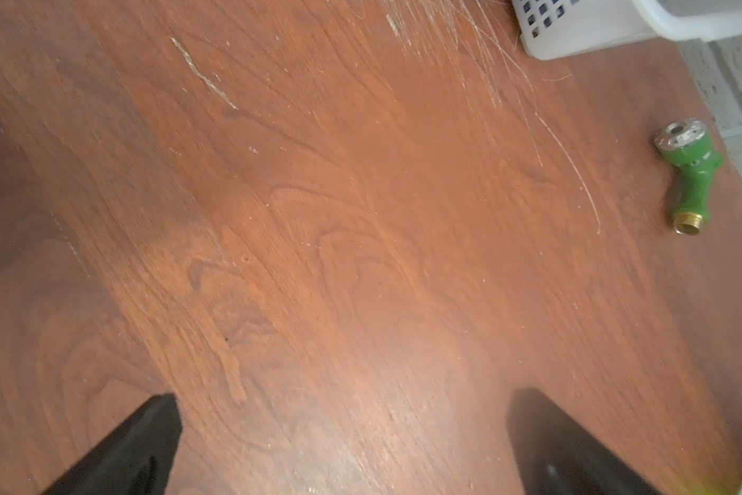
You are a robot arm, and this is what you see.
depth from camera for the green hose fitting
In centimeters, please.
35.6 centimeters.
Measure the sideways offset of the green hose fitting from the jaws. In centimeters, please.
Right 34.1 centimeters.
